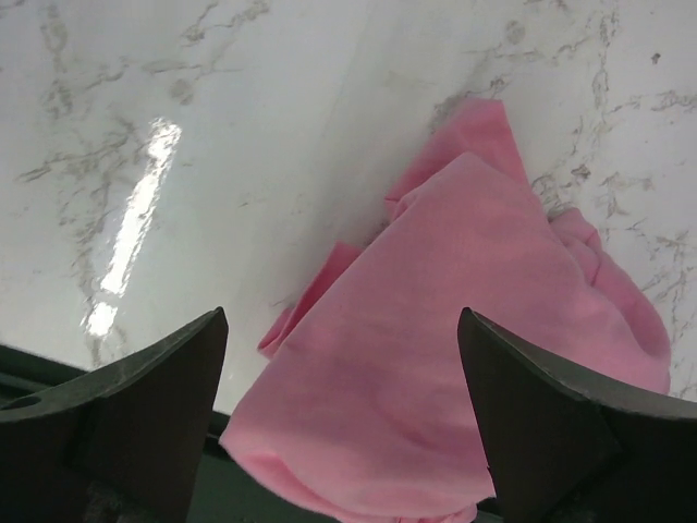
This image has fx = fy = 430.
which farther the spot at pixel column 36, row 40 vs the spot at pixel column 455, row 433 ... The spot at pixel column 36, row 40
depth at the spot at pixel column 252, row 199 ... 24.3 centimetres
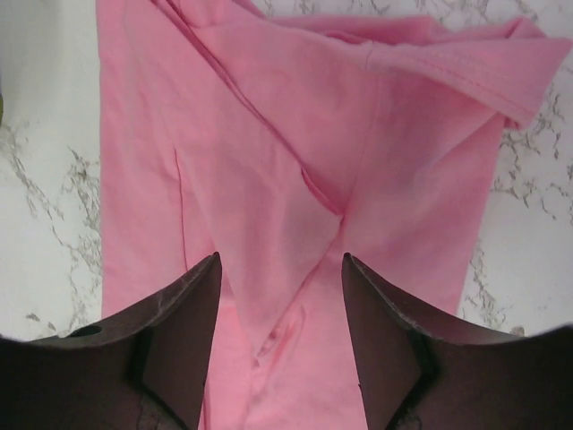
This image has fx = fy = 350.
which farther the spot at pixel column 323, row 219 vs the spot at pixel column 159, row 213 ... The spot at pixel column 159, row 213
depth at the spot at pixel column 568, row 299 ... 17.9 centimetres
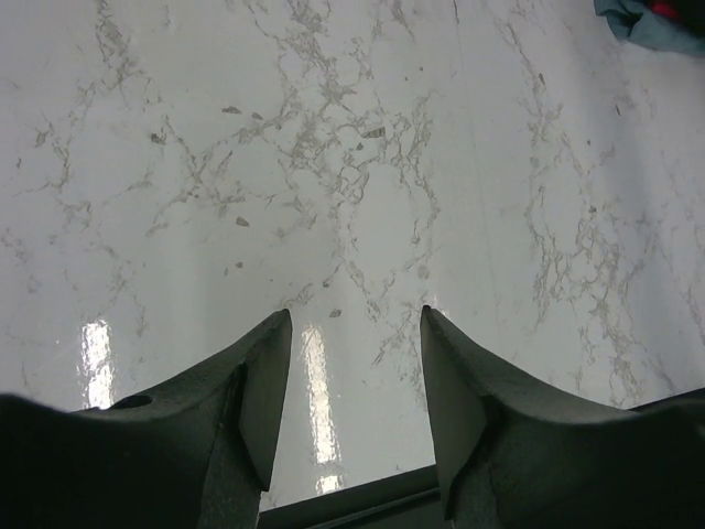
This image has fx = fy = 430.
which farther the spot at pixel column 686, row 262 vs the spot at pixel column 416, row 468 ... The spot at pixel column 686, row 262
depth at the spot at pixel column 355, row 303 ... 36.5 centimetres
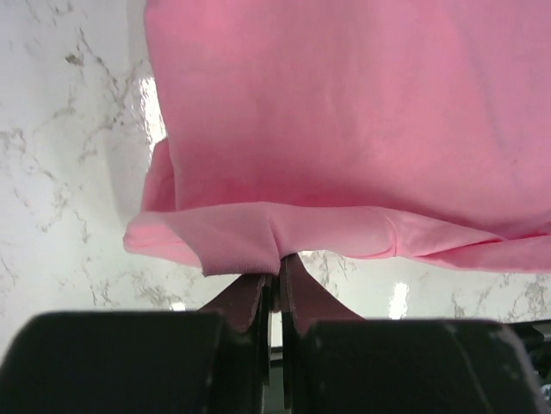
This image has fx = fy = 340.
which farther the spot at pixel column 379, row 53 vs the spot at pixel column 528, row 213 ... The spot at pixel column 528, row 213
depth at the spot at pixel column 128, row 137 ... 25.9 centimetres
